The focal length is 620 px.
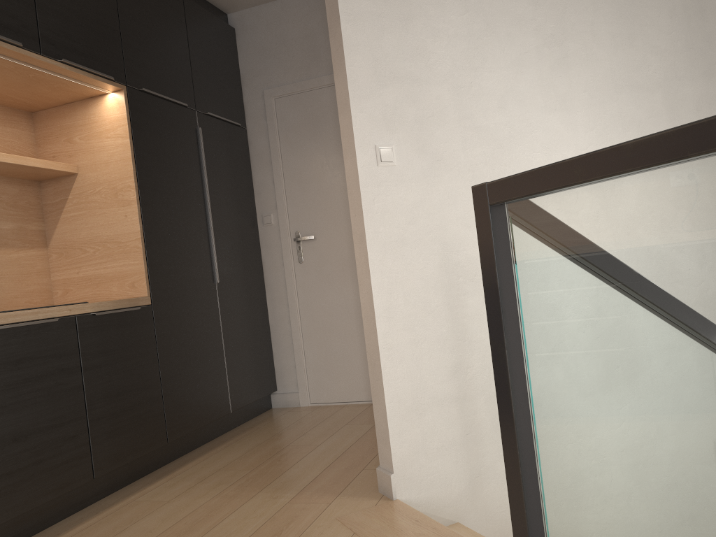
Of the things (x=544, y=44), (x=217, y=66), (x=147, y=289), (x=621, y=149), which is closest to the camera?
(x=621, y=149)

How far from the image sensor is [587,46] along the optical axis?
2.82m

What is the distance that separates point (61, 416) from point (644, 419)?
7.27ft

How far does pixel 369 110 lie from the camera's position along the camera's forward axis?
2314 millimetres

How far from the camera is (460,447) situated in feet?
7.88

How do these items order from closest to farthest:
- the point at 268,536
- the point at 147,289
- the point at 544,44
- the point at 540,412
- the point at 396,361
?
the point at 540,412
the point at 268,536
the point at 396,361
the point at 544,44
the point at 147,289

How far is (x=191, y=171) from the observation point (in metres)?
3.52

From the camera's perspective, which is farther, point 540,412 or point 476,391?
point 476,391

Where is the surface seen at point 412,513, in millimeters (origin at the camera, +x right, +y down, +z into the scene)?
(188, 839, 2123)

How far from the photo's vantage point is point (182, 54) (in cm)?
358

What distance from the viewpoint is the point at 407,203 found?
2365 mm

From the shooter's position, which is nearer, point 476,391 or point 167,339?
point 476,391

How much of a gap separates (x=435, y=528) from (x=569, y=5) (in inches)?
89.7

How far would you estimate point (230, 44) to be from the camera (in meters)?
4.12

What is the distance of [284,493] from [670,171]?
6.58 feet

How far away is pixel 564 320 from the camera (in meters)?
1.18

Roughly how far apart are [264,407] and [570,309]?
127 inches

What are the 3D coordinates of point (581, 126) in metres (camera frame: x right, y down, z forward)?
(1.00, -0.63, 2.78)

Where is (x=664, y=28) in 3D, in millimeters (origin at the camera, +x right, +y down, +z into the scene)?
(1510, -1183, 3054)

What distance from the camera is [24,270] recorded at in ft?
10.1

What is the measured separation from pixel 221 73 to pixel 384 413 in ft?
8.63

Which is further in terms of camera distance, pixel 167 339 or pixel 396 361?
pixel 167 339

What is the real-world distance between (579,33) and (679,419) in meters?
2.29
